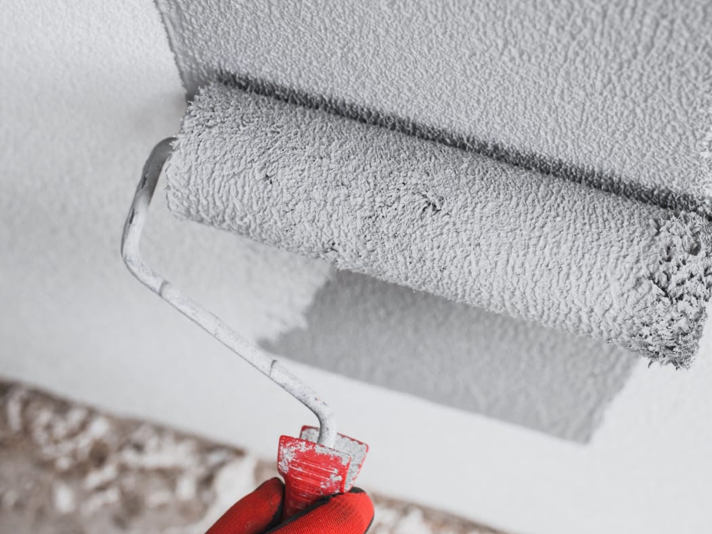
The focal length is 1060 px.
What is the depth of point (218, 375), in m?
0.68
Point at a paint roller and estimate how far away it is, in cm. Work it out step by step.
Location: (425, 235)
Edges: (139, 185), (711, 287)
Apparent size = √((711 − 139)² + (287 − 185)²) = 581 px
Real size ≈ 25.1 cm
Depth = focal length × real size ÷ apparent size = 1060 × 25.1 ÷ 581 = 45.8 cm
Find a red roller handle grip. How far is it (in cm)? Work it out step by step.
Location: (317, 469)
Edges: (283, 485), (365, 444)
Apparent size = √((365 − 283)² + (485 − 444)²) = 92 px
Real size ≈ 4.2 cm
Depth = focal length × real size ÷ apparent size = 1060 × 4.2 ÷ 92 = 48.4 cm
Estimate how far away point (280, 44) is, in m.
0.46
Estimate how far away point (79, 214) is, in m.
0.59
